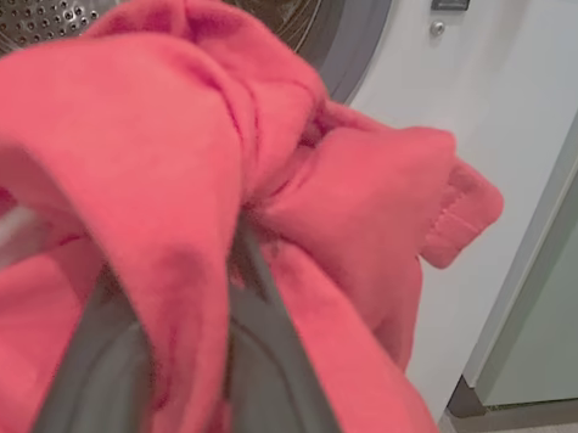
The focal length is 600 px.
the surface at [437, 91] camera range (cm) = 40
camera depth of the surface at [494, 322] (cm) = 58
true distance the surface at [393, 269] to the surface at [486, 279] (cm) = 39
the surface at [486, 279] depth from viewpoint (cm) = 50
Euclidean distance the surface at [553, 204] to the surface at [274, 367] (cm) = 45
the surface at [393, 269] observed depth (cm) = 13
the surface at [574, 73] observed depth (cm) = 39
